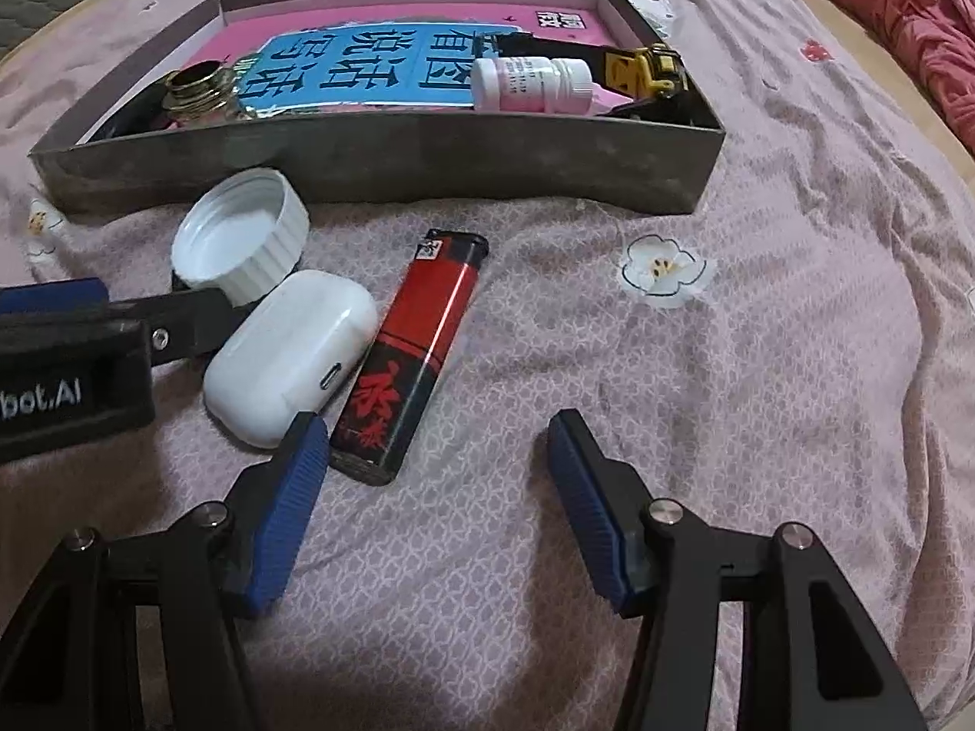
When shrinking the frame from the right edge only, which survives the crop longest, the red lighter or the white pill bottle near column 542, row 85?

the red lighter

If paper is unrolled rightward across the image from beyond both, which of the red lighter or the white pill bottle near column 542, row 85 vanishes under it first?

the red lighter

